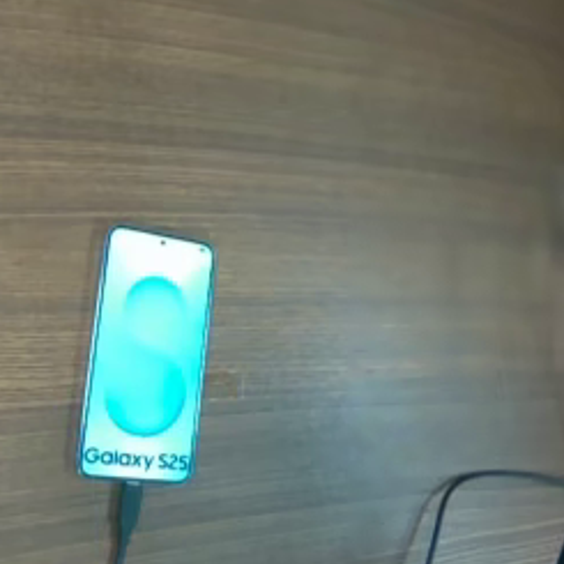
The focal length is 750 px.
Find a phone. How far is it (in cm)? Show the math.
Location: (157, 279)
Endpoints: (133, 479), (159, 236)
Span in pixels = √((159 − 133)² + (479 − 236)²) = 244 px
Actual span ≈ 14.3 cm
Distance = focal length × actual span / span in pixels = 750 × 14.3 / 244 = 44.0 cm
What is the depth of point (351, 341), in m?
0.51
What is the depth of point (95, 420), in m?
0.42
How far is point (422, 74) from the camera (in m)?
0.56
